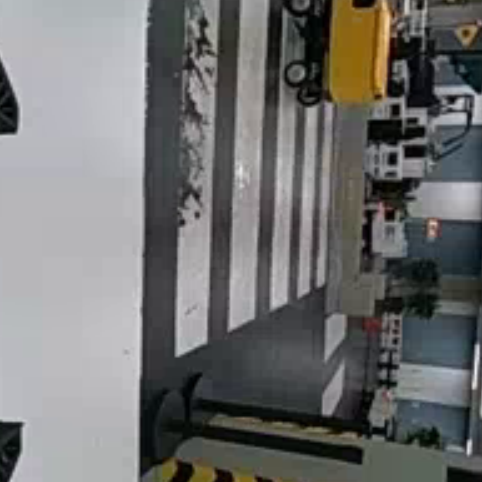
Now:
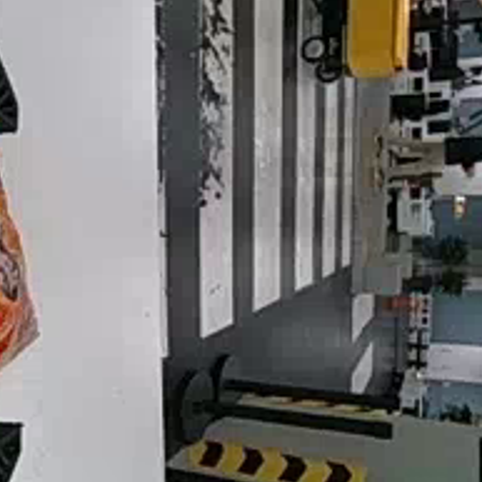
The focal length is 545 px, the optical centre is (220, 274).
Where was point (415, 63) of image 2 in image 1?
[393, 90]
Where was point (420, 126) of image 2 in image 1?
[397, 150]
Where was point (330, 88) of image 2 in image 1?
[310, 112]
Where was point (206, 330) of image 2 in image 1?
[180, 350]
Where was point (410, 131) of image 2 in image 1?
[387, 155]
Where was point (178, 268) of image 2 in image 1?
[155, 287]
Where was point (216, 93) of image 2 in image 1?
[198, 113]
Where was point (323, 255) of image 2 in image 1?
[298, 276]
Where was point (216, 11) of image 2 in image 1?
[201, 33]
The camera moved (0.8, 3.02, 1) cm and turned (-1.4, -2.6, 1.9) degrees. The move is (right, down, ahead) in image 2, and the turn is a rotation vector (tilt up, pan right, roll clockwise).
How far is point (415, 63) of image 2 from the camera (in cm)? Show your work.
Same point in image 1: (393, 90)
Lens distortion: small
Without the rotation = (393, 90) rotated by (1.4, 2.6, -1.9) degrees = (416, 66)
Disparity in y = 66 − 63 = 3 px, too small to triangulate
Depth by eye ≈ 811.7 cm
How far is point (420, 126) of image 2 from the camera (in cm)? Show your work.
Same point in image 1: (397, 150)
Lens distortion: small
Without the rotation = (397, 150) rotated by (1.4, 2.6, -1.9) degrees = (421, 127)
Disparity in x = 421 − 420 = 1 px, too small to triangulate
Depth by eye ≈ 848.9 cm
